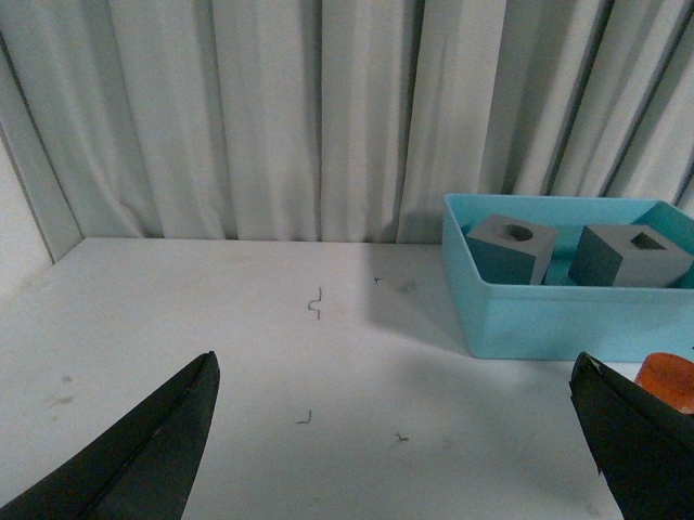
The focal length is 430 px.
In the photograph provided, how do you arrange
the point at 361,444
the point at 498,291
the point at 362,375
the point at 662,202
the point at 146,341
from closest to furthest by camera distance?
1. the point at 361,444
2. the point at 498,291
3. the point at 362,375
4. the point at 146,341
5. the point at 662,202

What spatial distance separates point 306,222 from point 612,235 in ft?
1.385

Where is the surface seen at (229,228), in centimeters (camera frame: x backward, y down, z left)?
(-69.2, -6.2, 18.8)

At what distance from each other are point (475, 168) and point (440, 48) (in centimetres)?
17.4

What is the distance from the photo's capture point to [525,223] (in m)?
0.562

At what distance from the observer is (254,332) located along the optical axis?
511 mm

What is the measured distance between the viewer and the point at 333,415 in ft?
1.342

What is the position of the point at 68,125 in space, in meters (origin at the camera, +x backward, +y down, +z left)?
(-0.573, -0.189, 0.372)

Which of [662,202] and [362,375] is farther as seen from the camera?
[662,202]

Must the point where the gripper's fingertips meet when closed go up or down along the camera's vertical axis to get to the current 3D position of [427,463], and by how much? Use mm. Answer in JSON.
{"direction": "down", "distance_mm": 147}

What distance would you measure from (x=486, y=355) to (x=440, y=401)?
8.3 centimetres

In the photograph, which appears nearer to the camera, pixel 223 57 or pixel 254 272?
pixel 223 57

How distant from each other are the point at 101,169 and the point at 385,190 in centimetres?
41.2

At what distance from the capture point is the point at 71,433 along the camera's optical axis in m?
0.387

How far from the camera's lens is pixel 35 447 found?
37.5 cm

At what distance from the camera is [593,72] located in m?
0.560

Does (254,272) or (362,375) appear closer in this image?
(362,375)

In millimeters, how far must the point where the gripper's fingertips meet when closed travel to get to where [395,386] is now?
357

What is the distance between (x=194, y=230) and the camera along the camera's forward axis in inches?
26.74

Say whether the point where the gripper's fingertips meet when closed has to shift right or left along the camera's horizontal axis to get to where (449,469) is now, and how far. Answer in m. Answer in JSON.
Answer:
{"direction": "right", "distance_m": 0.077}

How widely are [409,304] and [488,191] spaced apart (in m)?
0.230

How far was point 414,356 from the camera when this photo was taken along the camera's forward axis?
47.8cm

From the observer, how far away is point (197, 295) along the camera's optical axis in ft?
1.873

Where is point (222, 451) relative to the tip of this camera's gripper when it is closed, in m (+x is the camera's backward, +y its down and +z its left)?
(-0.273, 0.139, 0.117)

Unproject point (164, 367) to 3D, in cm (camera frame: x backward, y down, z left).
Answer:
(-45.9, 10.8, 19.5)

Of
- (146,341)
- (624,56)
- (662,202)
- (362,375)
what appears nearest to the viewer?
(362,375)

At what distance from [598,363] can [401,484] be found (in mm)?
301
